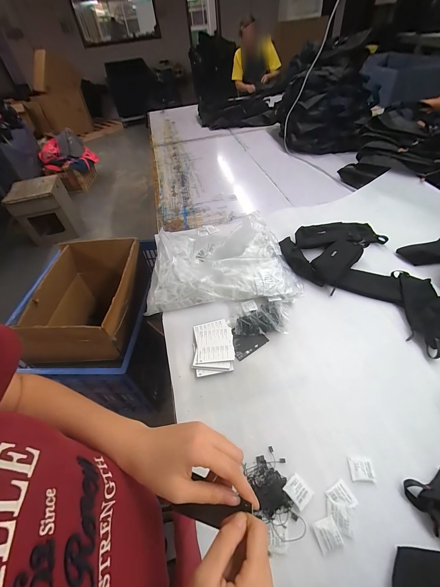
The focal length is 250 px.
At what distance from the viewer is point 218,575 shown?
20.4 centimetres

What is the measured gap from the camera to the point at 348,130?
142.1 cm

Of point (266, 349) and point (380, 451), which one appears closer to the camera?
point (380, 451)

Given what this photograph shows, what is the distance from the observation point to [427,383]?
0.568 metres

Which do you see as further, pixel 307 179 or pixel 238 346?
pixel 307 179

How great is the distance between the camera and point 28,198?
7.141 feet

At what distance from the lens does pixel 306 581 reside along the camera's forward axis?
0.385 meters

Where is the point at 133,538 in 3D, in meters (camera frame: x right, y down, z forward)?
(-0.082, 0.232, 0.239)

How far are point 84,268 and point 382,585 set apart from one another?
1.607 metres

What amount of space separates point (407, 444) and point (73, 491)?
581 mm

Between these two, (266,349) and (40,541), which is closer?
(40,541)

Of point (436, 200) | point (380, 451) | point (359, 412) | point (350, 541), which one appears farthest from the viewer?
point (436, 200)

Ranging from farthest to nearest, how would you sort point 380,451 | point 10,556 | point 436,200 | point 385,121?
point 385,121 > point 436,200 > point 380,451 > point 10,556

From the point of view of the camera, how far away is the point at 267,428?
1.728ft

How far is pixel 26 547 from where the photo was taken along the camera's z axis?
159 mm

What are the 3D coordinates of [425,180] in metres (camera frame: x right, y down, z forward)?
(0.818, -0.448, 1.006)

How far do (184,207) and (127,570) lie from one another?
1205 mm

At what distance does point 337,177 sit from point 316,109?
475 millimetres

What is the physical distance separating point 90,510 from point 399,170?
1396 mm

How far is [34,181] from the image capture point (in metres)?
2.245

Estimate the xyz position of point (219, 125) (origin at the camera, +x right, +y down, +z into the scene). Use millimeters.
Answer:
(-1, -1365, 2054)

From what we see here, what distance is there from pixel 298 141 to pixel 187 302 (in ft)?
4.405

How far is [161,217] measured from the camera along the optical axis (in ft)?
3.870
